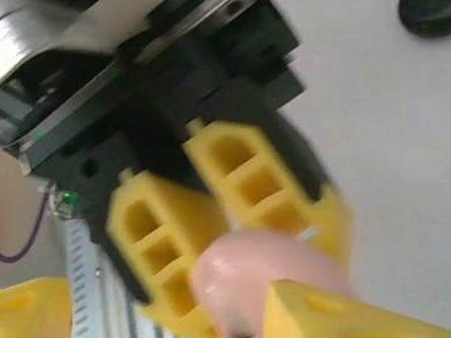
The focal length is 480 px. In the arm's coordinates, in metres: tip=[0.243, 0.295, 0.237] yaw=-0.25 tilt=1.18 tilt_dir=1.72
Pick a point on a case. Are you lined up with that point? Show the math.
Case: pixel (248, 271)
Where the gripper would land if lowered vertically: (246, 320)
Error right in the image: about 0.005 m
Error up in the image: about 0.010 m
Image right, in the arm's axes = (cos(yaw), sin(yaw)) = (cos(-0.25), sin(-0.25)) = (0.969, -0.247)
Image up, in the arm's axes = (-sin(yaw), cos(yaw)) = (0.247, 0.969)
Move = error right * image right + error up * image up = 0.005 * (0.969, -0.247) + 0.010 * (0.247, 0.969) = (0.007, 0.008) m
New position = tip + move = (0.243, 0.295) + (0.007, 0.008) = (0.250, 0.303) m
Length of the move = sqrt(0.007^2 + 0.008^2) = 0.011 m
Lined up (within 0.02 m)? 0.011 < 0.02, so yes
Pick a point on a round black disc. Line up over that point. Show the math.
Round black disc: pixel (438, 3)
Where the gripper would land if lowered vertically: (246, 320)
Error right in the image: about 0.045 m
Error up in the image: about 0.211 m
Image right, in the arm's axes = (cos(yaw), sin(yaw)) = (cos(-0.25), sin(-0.25)) = (0.969, -0.247)
Image up, in the arm's axes = (-sin(yaw), cos(yaw)) = (0.247, 0.969)
Move = error right * image right + error up * image up = 0.045 * (0.969, -0.247) + 0.211 * (0.247, 0.969) = (0.096, 0.193) m
New position = tip + move = (0.243, 0.295) + (0.096, 0.193) = (0.339, 0.488) m
Length of the move = sqrt(0.096^2 + 0.193^2) = 0.216 m
Already lined up (within 0.02 m)? 0.216 >= 0.02, so no
